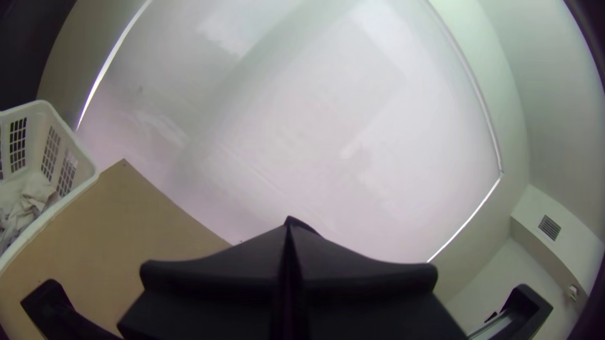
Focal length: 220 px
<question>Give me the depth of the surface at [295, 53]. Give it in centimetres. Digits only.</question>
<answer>63.1</answer>
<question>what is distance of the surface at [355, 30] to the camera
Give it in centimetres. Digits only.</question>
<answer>60.8</answer>
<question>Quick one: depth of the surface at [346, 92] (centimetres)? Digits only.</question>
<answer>68.7</answer>
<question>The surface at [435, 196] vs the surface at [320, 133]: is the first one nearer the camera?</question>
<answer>No</answer>
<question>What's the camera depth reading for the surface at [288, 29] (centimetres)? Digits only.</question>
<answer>59.8</answer>
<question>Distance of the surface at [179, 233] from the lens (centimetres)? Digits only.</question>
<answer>57.3</answer>
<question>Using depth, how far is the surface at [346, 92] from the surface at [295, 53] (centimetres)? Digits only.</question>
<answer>21.5</answer>
